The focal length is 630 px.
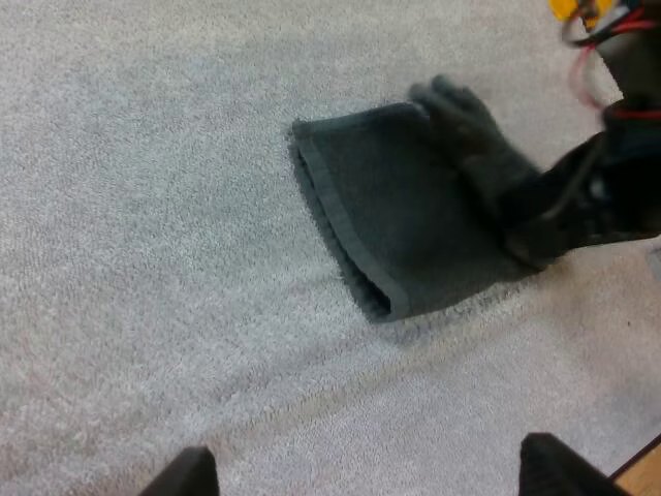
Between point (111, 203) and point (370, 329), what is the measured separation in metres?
0.178

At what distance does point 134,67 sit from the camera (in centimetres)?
40.0

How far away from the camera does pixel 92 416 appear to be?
33.0 centimetres

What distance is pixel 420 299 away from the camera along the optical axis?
0.424m

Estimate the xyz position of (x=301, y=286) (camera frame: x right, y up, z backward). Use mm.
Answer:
(-28, -18, -405)

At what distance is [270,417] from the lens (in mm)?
369

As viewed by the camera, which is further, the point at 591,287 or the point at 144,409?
the point at 591,287

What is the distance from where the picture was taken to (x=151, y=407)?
13.53 inches

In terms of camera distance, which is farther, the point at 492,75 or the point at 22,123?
the point at 492,75

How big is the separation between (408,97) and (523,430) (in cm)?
26.2

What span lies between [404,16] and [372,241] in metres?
0.211

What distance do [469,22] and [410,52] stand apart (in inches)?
3.14

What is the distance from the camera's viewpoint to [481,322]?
0.456 metres

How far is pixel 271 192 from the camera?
16.37 inches

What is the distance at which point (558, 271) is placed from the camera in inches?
19.87

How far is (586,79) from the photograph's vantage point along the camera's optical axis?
0.599m

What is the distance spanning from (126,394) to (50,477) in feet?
0.174

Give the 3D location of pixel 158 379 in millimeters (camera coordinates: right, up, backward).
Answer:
(-103, -67, -350)

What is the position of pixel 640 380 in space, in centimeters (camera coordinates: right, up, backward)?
(23.6, -9.7, -50.6)

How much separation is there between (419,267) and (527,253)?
0.078m

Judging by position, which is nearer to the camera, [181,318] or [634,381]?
[181,318]
